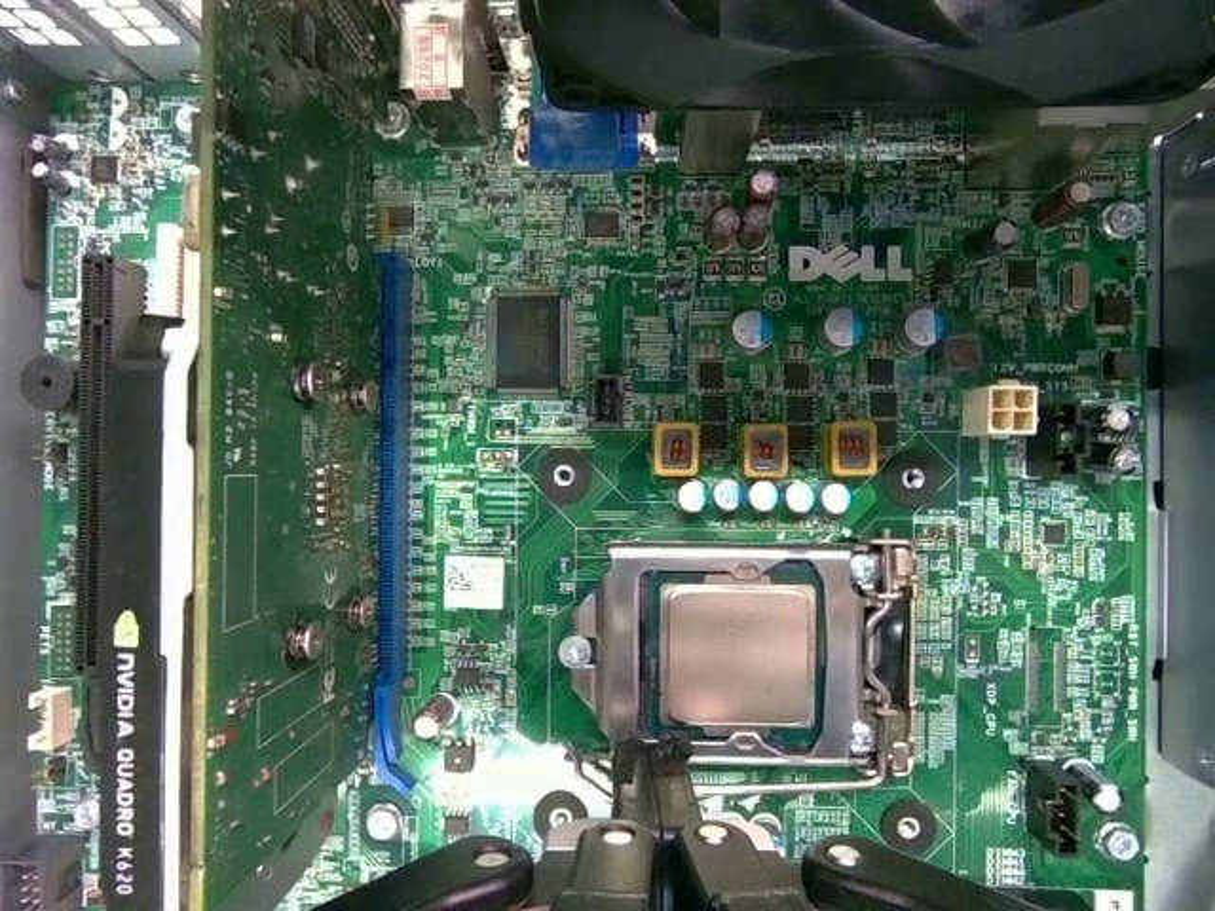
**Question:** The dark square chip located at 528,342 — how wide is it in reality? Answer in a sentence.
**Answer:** My estimate is 0.6 inches.

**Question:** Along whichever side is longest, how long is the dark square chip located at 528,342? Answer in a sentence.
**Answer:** I make the dark square chip located at 528,342 about 0.8 inches.

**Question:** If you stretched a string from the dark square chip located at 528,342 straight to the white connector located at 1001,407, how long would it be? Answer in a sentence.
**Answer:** The distance is about 3.9 inches.

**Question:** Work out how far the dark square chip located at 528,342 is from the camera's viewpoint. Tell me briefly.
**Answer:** Somewhere near 6.4 inches.

